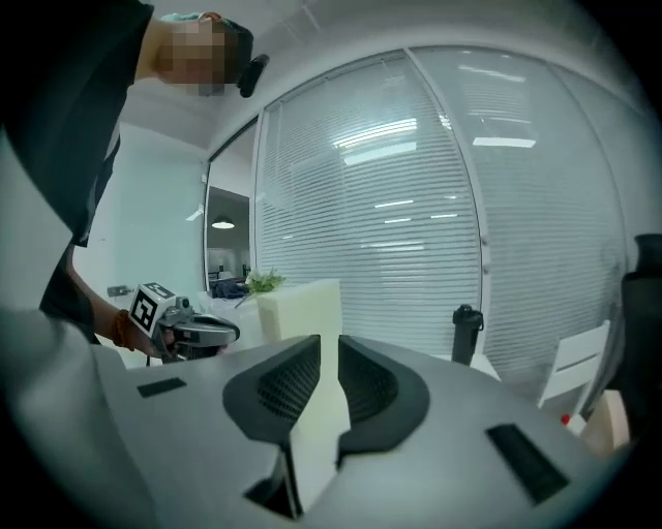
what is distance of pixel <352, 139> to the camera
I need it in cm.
roughly 63 cm
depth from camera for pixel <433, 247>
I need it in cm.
roughly 51 cm
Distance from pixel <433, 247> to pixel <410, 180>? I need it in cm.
roughly 28 cm
